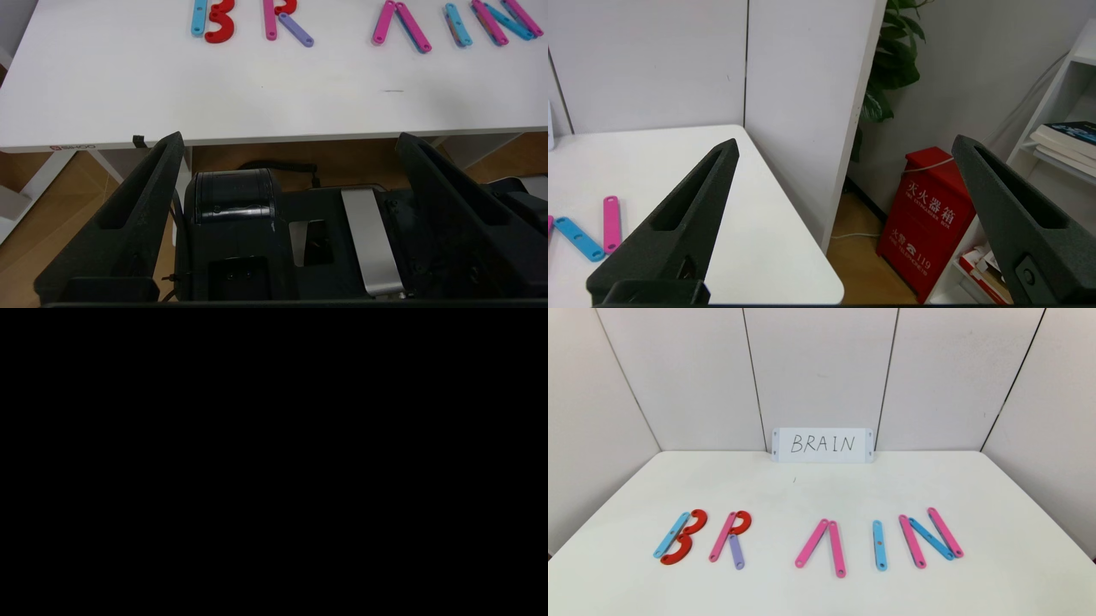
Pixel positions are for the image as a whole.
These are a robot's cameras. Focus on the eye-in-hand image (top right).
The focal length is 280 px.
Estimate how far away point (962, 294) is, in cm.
111.5
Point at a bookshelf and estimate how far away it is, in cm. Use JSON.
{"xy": [1045, 109], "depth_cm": 73.8}
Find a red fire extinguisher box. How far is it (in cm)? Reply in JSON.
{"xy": [930, 213], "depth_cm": 108.4}
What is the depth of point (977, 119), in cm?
105.2
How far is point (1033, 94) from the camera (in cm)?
88.5
